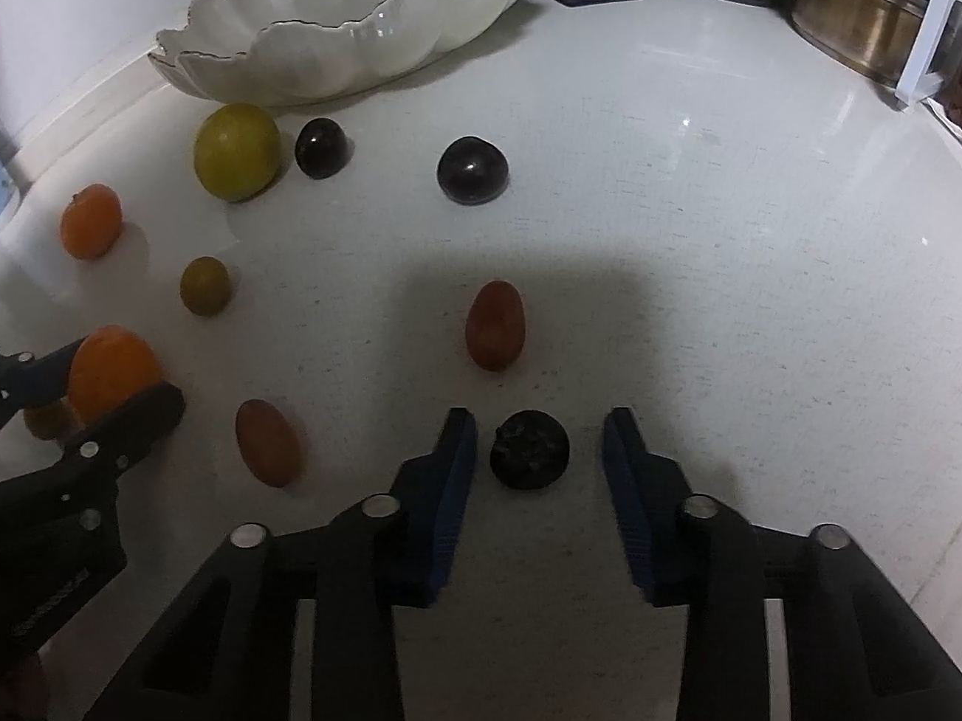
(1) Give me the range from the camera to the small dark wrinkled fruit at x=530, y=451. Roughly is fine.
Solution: approximately 11 cm
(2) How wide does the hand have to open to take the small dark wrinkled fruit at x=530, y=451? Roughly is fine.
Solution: approximately 2 cm
